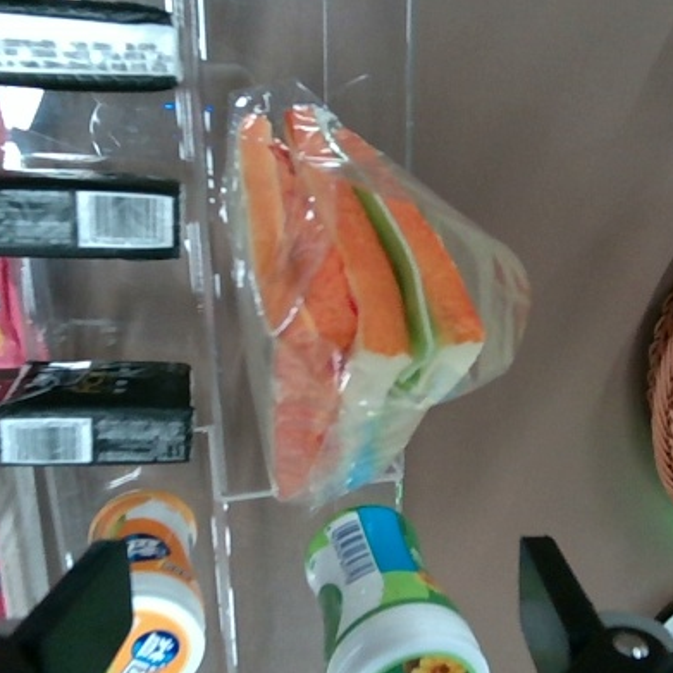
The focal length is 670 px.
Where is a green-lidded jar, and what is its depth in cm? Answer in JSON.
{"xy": [405, 658], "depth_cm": 21.5}
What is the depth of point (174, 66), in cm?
22.6
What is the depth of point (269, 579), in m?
0.456
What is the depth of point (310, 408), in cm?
18.2
